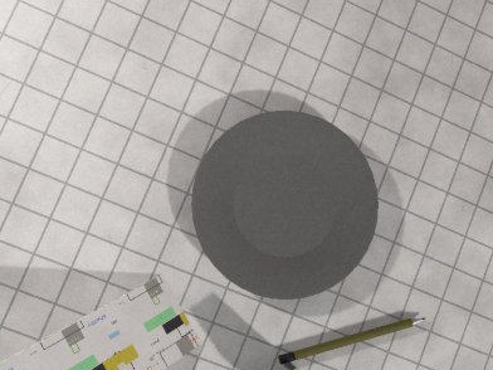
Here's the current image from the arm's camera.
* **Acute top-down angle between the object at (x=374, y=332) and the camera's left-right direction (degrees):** 13
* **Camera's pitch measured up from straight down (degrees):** 8
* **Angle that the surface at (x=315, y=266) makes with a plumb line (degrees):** 68
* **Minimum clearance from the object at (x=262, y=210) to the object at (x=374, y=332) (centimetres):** 4.6
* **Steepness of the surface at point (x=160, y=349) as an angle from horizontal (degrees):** 27
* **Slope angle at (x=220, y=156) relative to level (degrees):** 19
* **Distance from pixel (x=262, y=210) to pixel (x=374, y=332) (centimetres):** 14.5
